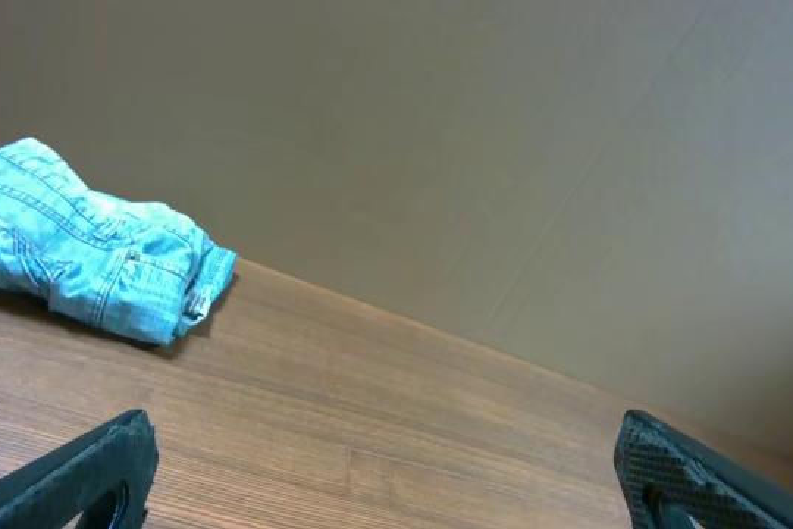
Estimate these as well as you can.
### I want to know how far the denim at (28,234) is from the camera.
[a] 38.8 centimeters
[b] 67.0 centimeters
a

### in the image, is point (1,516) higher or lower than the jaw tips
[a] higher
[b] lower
b

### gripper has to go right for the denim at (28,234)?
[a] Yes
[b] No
b

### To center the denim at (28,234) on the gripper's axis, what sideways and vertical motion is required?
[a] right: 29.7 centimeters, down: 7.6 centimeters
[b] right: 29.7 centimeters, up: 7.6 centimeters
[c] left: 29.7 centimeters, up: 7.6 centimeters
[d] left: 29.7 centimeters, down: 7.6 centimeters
d

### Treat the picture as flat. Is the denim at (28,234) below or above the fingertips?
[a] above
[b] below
a

